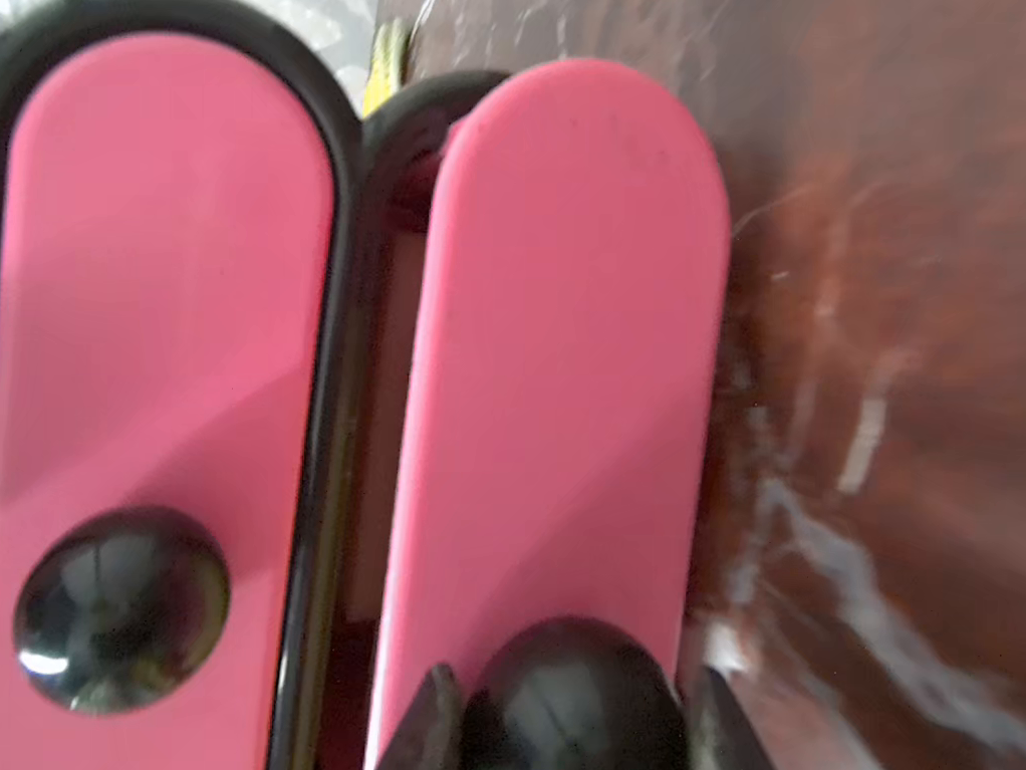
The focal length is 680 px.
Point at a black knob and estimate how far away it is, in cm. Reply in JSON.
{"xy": [123, 597], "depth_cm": 10.3}
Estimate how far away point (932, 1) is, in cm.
9.5
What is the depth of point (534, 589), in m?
0.106
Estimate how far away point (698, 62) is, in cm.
14.4
